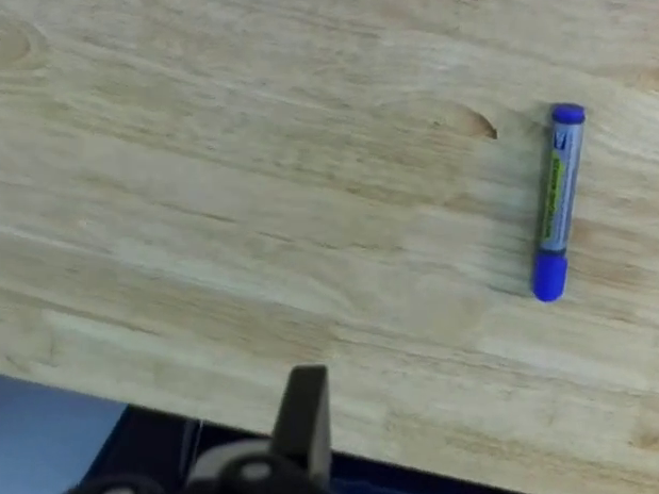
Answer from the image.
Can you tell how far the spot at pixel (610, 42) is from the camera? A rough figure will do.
44 cm
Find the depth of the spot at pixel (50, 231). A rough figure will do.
56 cm
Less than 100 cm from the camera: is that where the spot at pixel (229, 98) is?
yes
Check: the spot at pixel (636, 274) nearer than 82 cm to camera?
yes
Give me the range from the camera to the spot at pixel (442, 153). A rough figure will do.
49 cm
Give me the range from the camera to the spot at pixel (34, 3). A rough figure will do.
49 cm
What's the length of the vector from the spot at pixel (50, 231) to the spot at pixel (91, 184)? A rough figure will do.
5 cm
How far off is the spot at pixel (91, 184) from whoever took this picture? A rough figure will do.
54 cm
